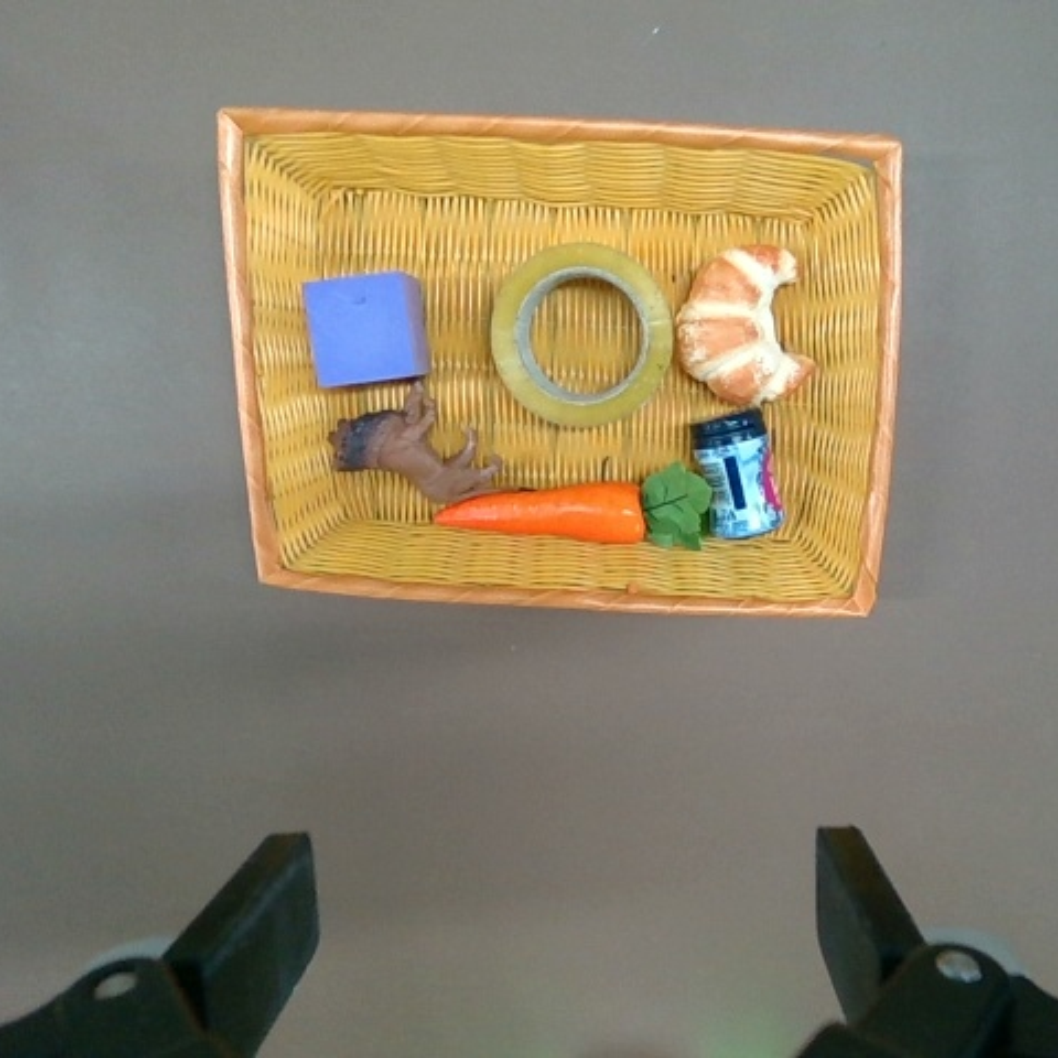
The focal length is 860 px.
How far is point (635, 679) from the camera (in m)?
0.62
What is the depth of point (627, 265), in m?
0.53
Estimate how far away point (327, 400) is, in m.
0.57
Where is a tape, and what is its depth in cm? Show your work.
Location: (567, 263)
Endpoints: (583, 243), (583, 426)
Size in the image = 426 - 243 = 183 px
Actual size: about 11.3 cm
Distance from the camera = focal length * actual size / size in the image = 860 * 11.3 / 183 = 53.1 cm
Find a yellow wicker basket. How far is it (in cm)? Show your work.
Location: (446, 199)
Endpoints: (237, 352), (896, 376)
Size in the image = sqrt((896 - 237)^2 + (376 - 352)^2) = 659 px
Actual size: about 39.7 cm
Distance from the camera = focal length * actual size / size in the image = 860 * 39.7 / 659 = 51.8 cm
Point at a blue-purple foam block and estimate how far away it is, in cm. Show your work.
Location: (362, 318)
Endpoints: (310, 335), (422, 322)
Size in the image = sqrt((422 - 310)^2 + (335 - 322)^2) = 113 px
Actual size: about 6.7 cm
Distance from the camera = focal length * actual size / size in the image = 860 * 6.7 / 113 = 51.0 cm
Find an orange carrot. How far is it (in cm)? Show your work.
Location: (602, 512)
Endpoints: (437, 512), (642, 512)
Size in the image = 642 - 437 = 205 px
Actual size: about 13.9 cm
Distance from the camera = focal length * actual size / size in the image = 860 * 13.9 / 205 = 58.3 cm
